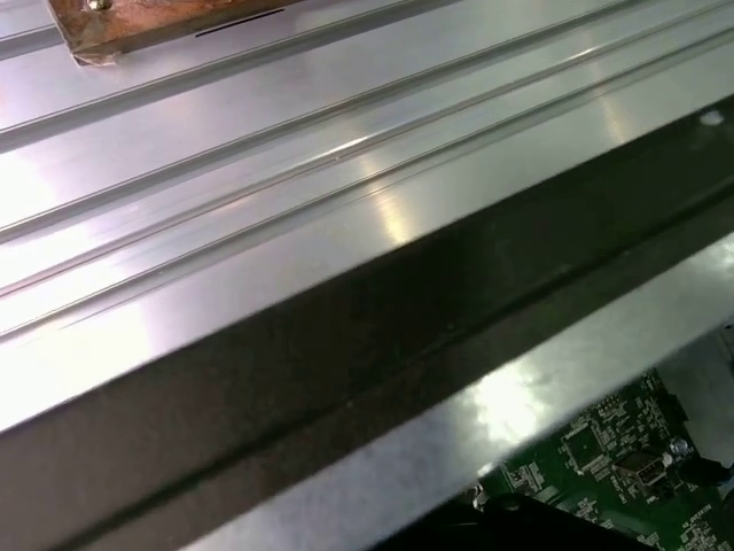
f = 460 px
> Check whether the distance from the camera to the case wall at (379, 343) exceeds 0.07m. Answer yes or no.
no
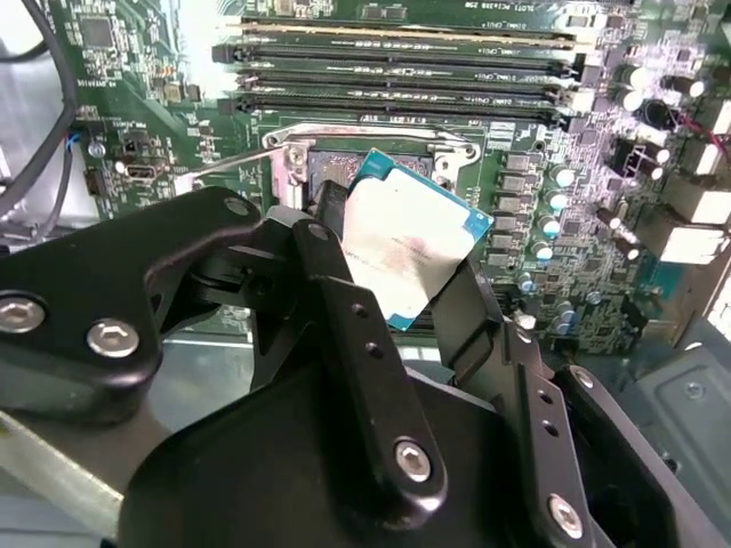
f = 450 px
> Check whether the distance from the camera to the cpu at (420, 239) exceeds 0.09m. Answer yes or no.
yes
